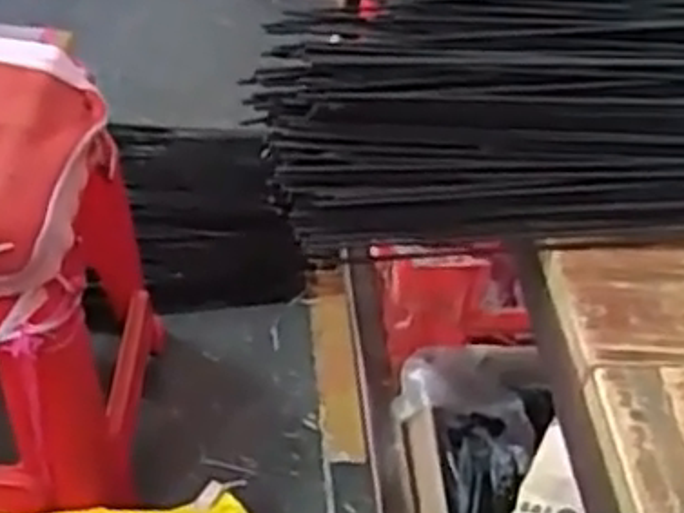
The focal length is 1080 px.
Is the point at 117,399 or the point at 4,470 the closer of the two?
the point at 4,470

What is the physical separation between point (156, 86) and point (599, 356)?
4.498ft

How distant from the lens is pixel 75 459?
1096 mm

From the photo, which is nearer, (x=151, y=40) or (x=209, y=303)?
(x=209, y=303)

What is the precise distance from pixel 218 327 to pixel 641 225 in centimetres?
97.2

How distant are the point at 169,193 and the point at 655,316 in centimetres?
108.2

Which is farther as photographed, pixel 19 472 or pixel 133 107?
pixel 133 107

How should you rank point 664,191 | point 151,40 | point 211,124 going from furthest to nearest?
point 151,40, point 211,124, point 664,191

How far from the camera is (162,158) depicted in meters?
1.557

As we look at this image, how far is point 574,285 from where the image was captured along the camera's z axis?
1.664ft

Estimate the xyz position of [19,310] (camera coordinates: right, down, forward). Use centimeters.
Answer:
(-29.0, 4.9, 94.8)

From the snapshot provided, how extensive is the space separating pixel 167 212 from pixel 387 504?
0.565 m

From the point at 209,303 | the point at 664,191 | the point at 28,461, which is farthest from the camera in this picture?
the point at 209,303

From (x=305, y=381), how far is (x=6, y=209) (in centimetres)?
58.0

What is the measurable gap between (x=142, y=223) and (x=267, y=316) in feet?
0.707

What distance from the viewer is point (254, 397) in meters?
1.359

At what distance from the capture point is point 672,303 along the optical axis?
50.8 centimetres

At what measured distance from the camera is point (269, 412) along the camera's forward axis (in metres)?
1.346

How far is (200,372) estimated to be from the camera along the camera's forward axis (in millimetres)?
1376

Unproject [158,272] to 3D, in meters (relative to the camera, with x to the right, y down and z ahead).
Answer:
(-0.241, 0.022, 1.404)

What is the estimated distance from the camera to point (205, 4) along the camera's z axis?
1971mm

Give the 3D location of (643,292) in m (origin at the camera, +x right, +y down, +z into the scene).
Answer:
(0.137, 0.017, 0.511)

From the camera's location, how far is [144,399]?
1.336 m
